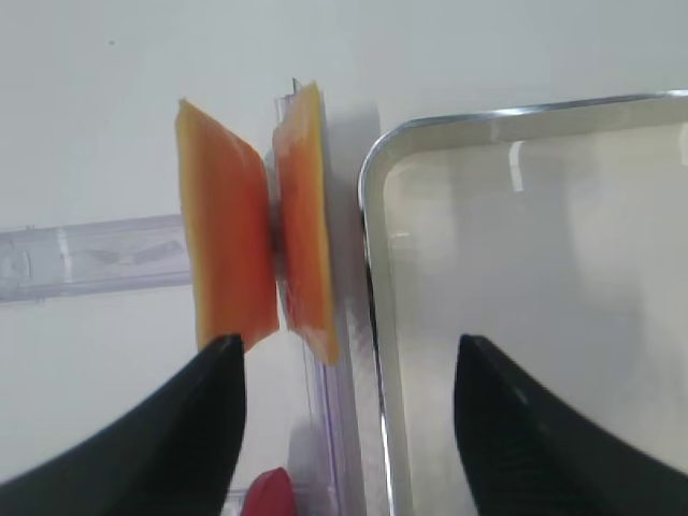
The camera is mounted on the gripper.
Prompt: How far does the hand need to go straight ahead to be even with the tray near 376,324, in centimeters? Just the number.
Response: 11.5

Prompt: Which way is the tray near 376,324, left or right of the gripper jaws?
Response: right

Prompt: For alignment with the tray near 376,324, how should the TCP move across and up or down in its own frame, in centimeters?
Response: right 1.5 and down 6.0

